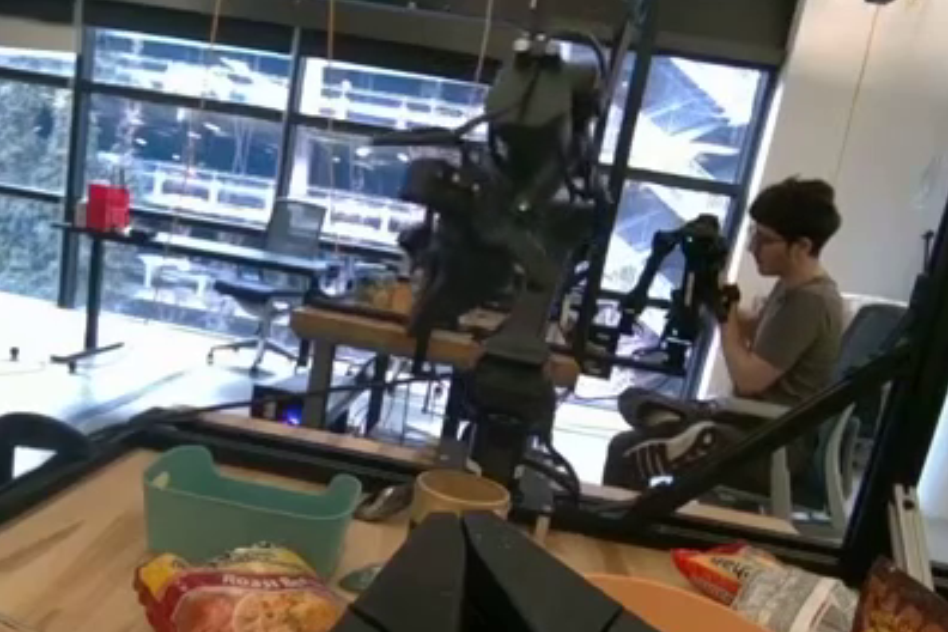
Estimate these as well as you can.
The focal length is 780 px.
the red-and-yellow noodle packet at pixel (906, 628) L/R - right
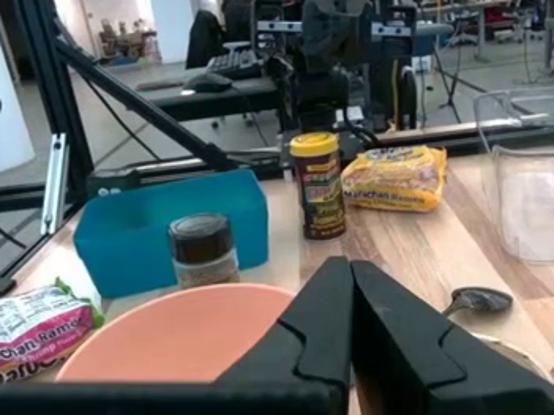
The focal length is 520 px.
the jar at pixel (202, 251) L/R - left
